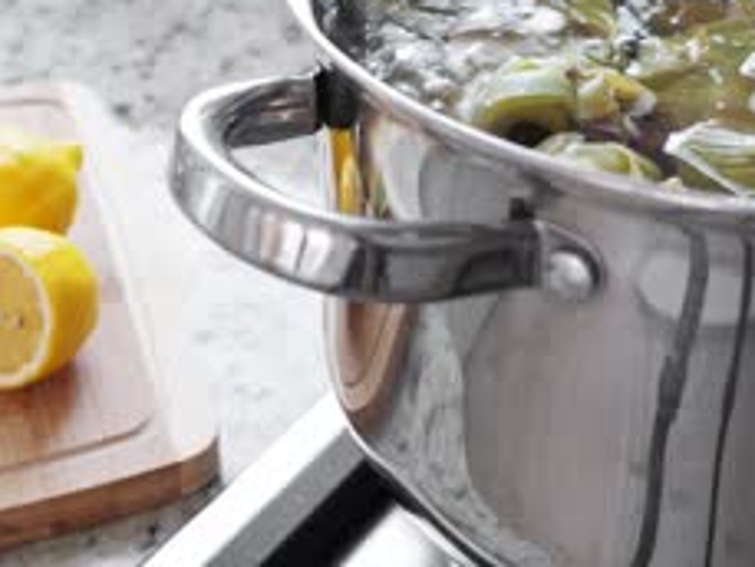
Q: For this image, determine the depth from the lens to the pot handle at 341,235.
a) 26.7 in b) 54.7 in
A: a
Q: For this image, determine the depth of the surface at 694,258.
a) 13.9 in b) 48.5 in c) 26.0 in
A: c
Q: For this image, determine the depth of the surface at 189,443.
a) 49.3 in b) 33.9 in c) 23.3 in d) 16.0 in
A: b
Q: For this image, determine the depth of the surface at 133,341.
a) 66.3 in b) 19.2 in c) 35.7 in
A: c
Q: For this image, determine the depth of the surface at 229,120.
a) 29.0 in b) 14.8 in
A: a
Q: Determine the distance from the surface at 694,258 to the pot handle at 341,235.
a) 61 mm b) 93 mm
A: b
